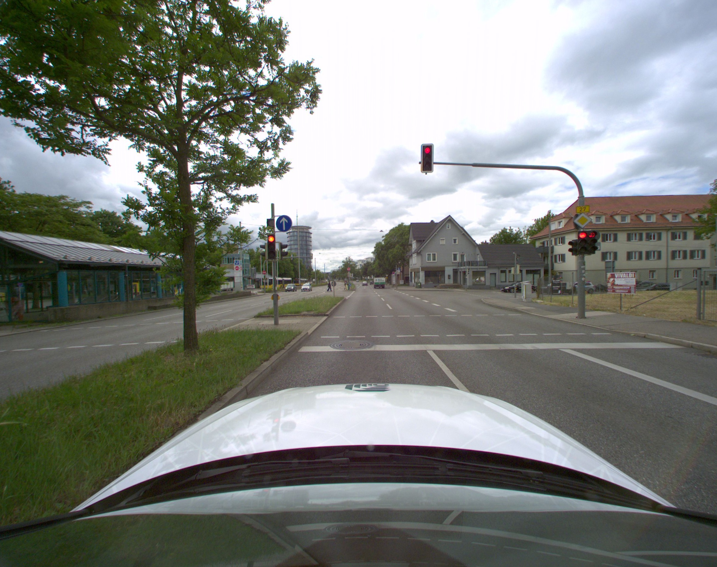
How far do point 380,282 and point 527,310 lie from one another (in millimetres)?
40435

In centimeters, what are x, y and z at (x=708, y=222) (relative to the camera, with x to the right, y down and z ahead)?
(3515, -597, 2734)

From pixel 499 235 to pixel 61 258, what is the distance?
57011mm

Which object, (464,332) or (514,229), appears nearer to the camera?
(464,332)

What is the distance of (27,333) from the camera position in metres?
10.8

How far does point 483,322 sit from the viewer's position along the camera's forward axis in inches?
383

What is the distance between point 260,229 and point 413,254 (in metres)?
48.1

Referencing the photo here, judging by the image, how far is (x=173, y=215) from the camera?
13.7 feet

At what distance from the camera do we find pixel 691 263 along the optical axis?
41.2 metres

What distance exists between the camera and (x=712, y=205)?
2668 cm

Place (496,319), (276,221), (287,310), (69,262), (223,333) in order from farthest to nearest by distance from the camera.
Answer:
(69,262) > (287,310) > (496,319) > (276,221) > (223,333)

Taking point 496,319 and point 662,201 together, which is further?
point 662,201

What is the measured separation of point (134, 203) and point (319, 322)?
653 centimetres

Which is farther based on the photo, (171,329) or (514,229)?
(514,229)

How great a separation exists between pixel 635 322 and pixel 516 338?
16.4ft

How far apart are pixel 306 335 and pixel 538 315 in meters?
9.99

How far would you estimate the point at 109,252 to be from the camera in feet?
60.6

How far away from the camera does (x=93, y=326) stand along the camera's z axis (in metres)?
12.1

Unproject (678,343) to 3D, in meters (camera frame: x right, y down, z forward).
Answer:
(7.36, 1.43, 6.27)

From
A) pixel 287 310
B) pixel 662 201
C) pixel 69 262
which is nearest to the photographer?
pixel 287 310

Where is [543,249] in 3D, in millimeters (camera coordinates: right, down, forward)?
(30772, -5494, 45958)

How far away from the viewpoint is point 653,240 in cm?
4104

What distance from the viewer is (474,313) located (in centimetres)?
1218
